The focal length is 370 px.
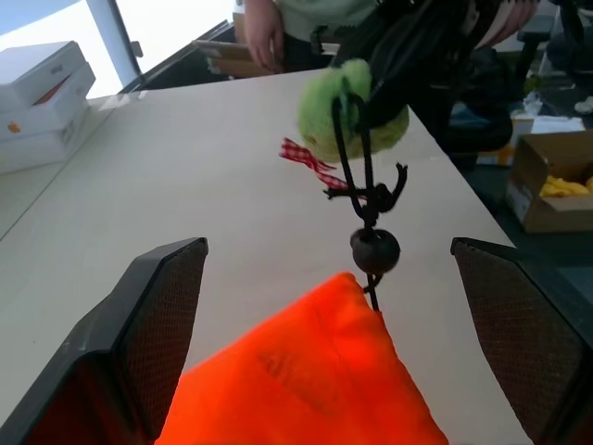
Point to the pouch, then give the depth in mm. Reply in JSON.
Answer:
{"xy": [306, 385], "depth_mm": 132}

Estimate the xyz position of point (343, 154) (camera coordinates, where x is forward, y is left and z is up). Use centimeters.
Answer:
(12.6, -1.6, 2.5)

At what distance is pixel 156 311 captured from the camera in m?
0.069

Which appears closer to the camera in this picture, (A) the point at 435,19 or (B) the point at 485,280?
(B) the point at 485,280

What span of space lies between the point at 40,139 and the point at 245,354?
39.7cm

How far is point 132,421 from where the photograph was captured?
6.4cm

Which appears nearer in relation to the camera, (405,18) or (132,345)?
(132,345)

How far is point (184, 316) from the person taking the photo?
0.277ft

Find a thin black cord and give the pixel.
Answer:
(370, 198)

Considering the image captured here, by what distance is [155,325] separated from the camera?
6.9 centimetres

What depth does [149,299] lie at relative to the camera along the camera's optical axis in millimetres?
67

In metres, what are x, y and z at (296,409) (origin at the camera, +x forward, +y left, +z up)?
(0.129, 0.000, -0.065)

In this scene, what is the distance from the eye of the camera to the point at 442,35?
0.142m

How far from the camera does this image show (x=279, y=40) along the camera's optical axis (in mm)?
744

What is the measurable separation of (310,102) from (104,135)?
0.438 metres

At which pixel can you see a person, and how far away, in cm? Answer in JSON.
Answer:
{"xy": [268, 27], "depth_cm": 72.4}

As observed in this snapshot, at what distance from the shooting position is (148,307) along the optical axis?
0.066 m

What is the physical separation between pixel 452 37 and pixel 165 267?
0.482ft

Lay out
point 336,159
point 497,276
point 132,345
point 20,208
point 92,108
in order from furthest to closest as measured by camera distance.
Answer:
1. point 92,108
2. point 20,208
3. point 336,159
4. point 497,276
5. point 132,345

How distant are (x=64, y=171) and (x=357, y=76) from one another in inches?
15.53
